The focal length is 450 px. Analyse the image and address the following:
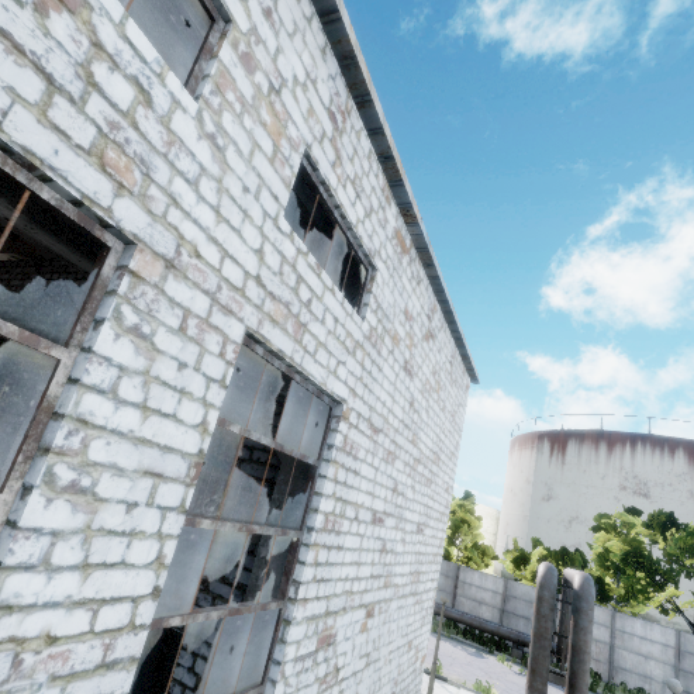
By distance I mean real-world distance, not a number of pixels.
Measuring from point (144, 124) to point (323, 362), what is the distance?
3.85m

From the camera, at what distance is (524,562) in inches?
1262

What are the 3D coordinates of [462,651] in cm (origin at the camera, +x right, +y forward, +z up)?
(589, 2352, -1584)

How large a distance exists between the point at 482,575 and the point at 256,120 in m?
31.8

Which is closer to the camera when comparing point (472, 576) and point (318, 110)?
point (318, 110)

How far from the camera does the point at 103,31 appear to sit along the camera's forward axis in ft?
10.4

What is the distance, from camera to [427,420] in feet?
39.9

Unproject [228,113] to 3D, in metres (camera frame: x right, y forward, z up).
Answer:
(-1.18, 4.41, 2.29)

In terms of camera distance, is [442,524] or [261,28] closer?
[261,28]

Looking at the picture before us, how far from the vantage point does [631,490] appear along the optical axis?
8144 cm

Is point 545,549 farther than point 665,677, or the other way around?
point 545,549

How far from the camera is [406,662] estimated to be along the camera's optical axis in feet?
39.9

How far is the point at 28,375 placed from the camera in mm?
12214

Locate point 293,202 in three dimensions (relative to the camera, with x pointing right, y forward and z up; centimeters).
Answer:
(-119, 970, 310)

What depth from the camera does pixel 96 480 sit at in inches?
131

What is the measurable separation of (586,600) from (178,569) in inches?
490

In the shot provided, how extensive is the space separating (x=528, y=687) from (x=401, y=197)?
14634mm

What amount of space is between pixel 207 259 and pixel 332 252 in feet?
18.8

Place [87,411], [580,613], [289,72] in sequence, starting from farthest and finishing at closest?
[580,613], [289,72], [87,411]

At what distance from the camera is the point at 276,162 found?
5.19 metres

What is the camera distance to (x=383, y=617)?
10082 mm

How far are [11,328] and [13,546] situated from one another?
1451 millimetres

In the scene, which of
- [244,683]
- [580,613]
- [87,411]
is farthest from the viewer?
[580,613]
